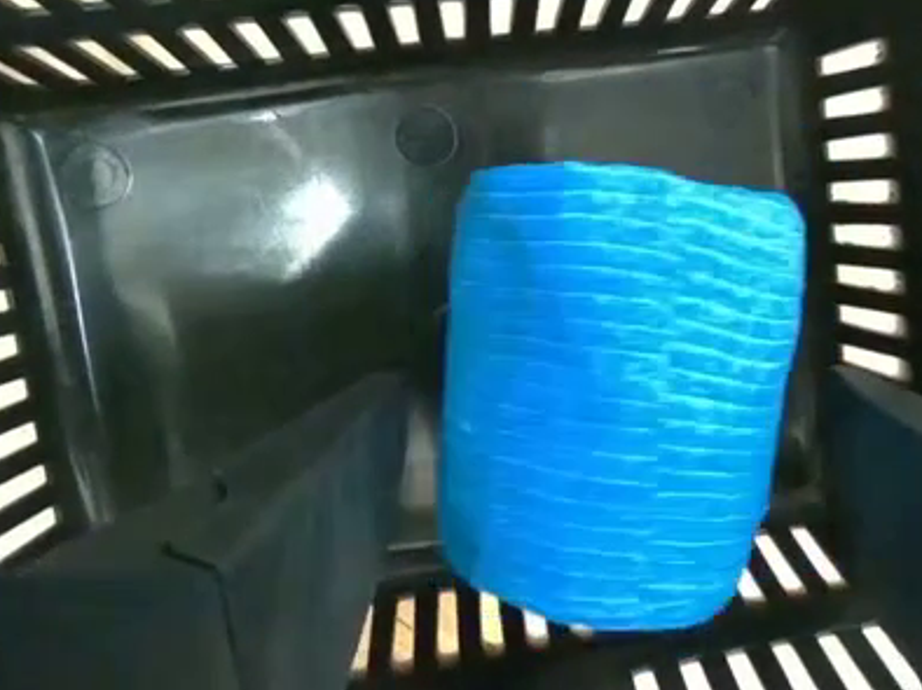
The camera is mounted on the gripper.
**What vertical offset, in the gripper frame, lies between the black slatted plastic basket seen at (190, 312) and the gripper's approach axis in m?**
0.007 up

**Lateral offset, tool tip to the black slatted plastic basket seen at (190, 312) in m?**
0.072 left

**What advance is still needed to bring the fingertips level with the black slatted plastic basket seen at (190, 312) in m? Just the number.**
0.020

